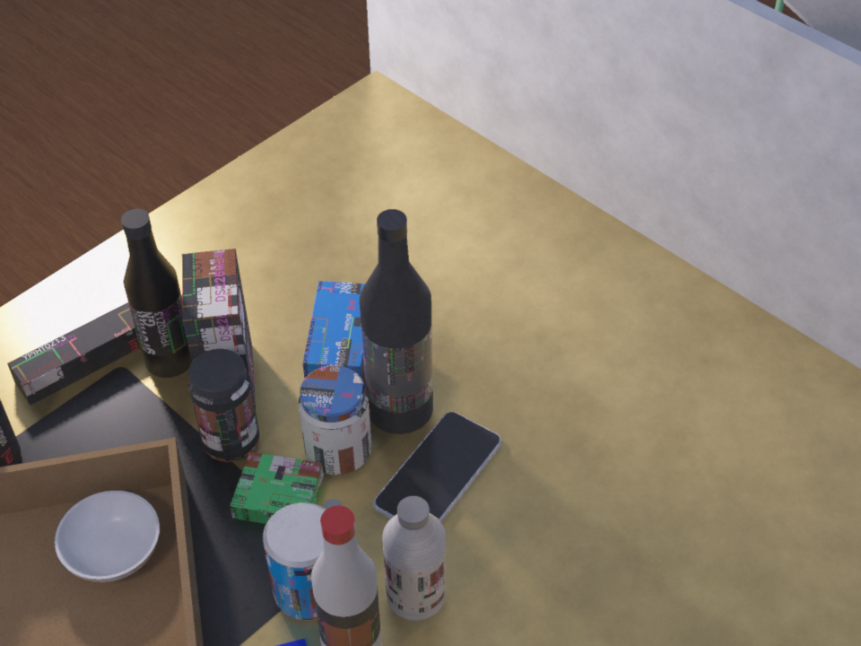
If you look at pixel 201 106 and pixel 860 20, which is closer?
pixel 860 20

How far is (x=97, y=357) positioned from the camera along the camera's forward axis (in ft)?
5.108

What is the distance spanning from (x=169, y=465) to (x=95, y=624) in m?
0.184

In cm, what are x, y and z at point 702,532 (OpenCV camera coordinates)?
(29.0, 22.3, 141.5)

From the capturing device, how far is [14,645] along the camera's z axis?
133.2cm

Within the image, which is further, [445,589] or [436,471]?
[436,471]

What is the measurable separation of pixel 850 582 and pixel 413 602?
45.4 centimetres

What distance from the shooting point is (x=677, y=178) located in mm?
1604

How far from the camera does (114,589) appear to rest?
137.3cm

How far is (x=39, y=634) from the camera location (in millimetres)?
1340

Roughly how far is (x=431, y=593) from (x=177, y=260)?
603 millimetres

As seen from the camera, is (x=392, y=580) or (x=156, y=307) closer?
(x=392, y=580)

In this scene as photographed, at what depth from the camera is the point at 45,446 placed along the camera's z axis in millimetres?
1499

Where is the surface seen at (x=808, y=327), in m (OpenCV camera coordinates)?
(0.451, 0.006, 1.586)

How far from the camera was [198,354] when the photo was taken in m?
1.446

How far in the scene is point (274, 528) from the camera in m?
1.294

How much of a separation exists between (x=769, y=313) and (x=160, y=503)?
2.484ft
